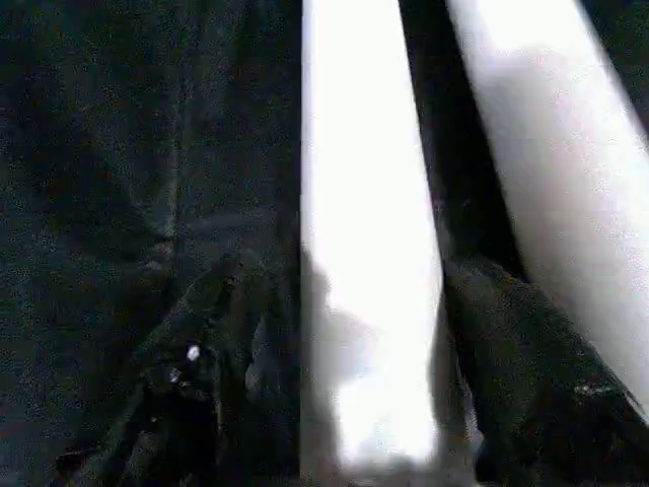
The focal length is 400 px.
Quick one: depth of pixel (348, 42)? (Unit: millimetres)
124
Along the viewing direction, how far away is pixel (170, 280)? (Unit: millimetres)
142
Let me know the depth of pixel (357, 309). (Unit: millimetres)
91
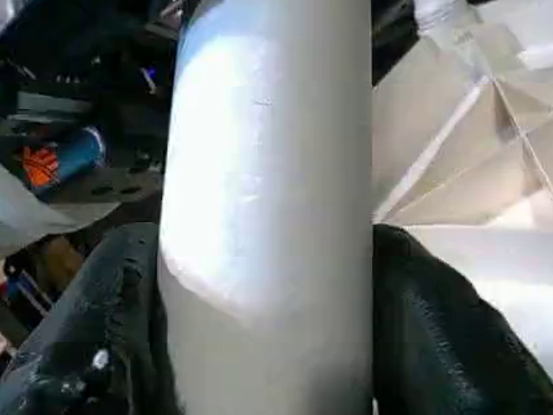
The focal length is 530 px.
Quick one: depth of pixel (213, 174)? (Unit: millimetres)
89
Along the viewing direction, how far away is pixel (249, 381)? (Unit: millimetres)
78
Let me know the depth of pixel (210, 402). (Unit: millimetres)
78
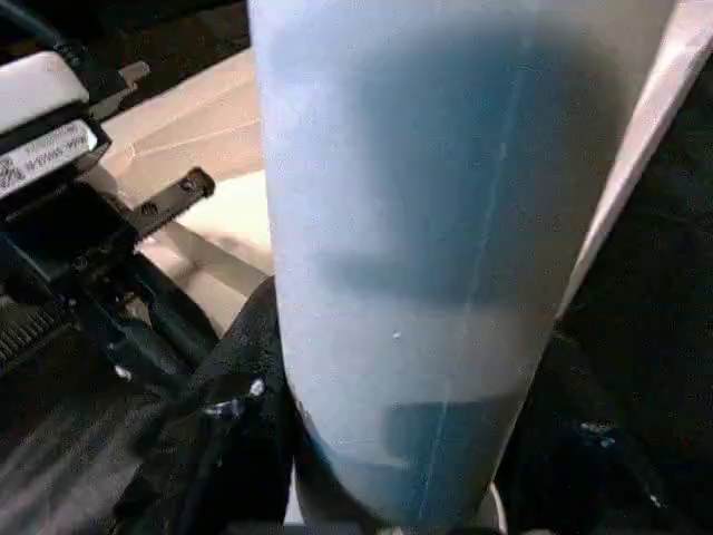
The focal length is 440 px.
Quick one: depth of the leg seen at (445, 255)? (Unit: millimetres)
50
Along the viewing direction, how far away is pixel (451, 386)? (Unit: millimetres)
61
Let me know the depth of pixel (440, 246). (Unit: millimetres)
50
